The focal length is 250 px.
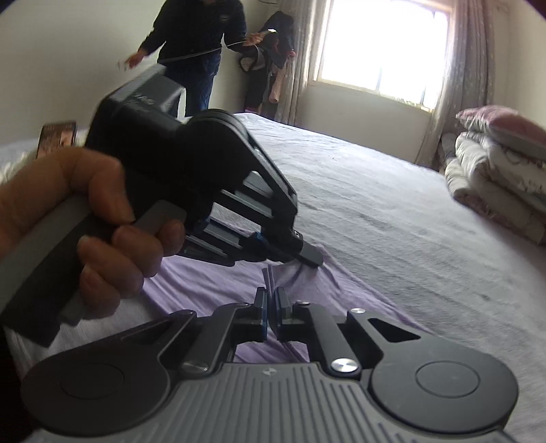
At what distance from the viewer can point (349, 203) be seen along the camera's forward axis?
20.48 inches

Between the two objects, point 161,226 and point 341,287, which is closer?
point 161,226

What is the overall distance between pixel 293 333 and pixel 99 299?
0.294 ft

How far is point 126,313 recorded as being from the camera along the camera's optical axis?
18.8 cm

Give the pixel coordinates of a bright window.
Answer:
[382, 47]

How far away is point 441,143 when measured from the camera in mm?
1873

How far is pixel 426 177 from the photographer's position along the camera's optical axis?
42.42 inches

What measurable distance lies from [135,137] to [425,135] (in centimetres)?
268.4

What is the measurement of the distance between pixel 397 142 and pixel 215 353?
2721mm

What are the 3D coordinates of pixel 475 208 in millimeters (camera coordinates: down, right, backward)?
(-88, 788, -737)

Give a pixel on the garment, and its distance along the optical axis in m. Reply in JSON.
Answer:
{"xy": [204, 286], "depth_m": 0.235}

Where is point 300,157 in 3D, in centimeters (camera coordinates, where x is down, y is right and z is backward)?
(-24.3, 10.1, -81.7)

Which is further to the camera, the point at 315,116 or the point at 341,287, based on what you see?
the point at 315,116

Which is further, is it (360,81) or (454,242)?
(360,81)

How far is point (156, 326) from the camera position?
71mm

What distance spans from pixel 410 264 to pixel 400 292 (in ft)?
0.28

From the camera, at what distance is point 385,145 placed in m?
2.32

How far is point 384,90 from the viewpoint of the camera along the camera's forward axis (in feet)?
7.25

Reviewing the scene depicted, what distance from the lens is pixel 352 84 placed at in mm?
2305
